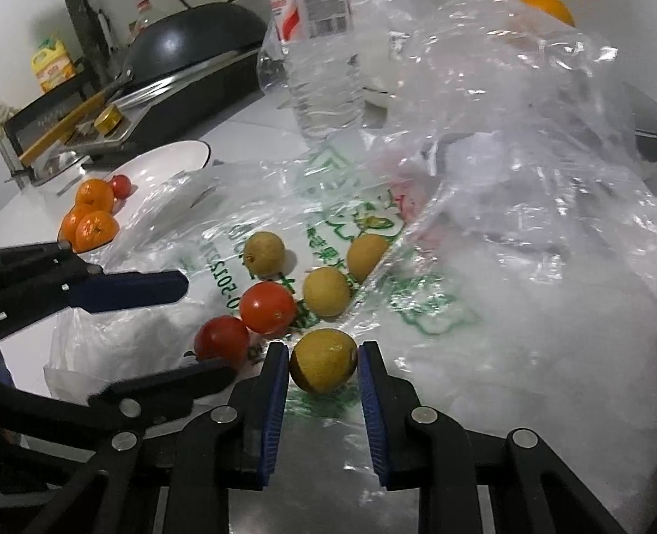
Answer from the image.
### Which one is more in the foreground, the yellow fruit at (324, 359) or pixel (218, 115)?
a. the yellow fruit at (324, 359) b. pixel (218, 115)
a

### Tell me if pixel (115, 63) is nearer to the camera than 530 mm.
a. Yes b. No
b

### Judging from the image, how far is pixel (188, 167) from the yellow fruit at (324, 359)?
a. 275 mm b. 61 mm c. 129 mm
a

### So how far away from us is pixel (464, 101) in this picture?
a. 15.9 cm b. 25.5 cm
a

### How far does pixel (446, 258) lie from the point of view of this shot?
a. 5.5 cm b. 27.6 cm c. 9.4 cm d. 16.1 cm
d

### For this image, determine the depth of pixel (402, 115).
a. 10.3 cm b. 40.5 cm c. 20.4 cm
c

